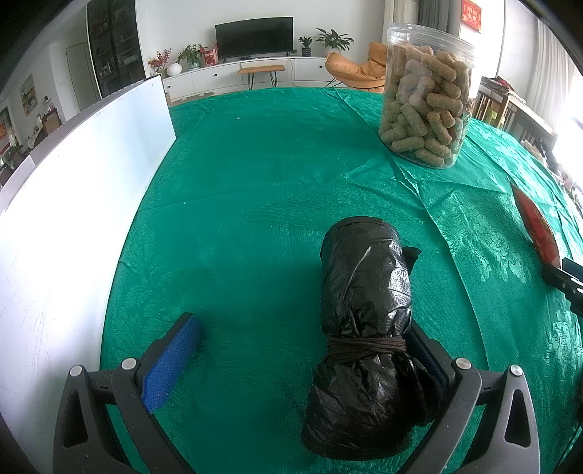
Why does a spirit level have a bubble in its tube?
The bubble rests between the marks when the surface is level, so it shows whether something is tilted.
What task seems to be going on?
Picking up a black plastic-wrapped bundle
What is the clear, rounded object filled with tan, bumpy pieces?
It is a clear jar that looks to be full of peanuts in their shells.
Please give distance of the green tablecloth near 255,219 from the surface at 112,305. Answer in inches. Digits only.
5.0
Compared with the surface at 379,261, is the surface at 112,305 closer to the camera? (Y/N)
N
Find the distance between the surface at 405,146 and the camera. Answer in inches. Digits only.
8.0
How far apart, point to point, are the surface at 462,271 and the surface at 186,292, in inches? Digits only.
7.5
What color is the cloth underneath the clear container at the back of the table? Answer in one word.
Green
